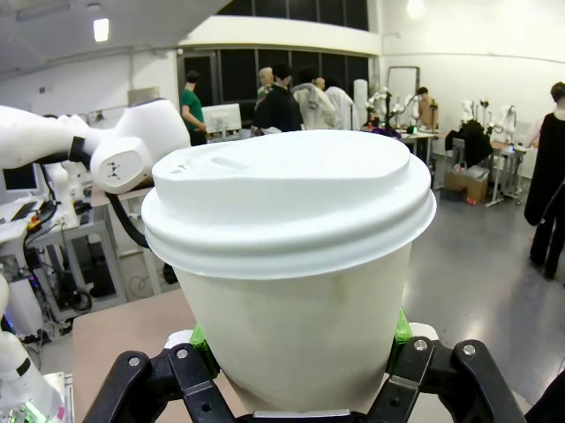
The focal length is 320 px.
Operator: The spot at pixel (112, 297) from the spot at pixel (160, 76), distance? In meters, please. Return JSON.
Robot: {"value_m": 5.09}
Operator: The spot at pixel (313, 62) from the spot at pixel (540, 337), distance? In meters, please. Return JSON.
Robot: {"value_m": 7.46}
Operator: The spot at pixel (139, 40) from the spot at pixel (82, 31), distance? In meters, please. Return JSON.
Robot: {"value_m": 1.61}
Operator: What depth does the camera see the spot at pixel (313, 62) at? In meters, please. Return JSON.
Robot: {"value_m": 7.28}
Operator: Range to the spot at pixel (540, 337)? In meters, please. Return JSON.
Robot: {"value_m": 1.54}
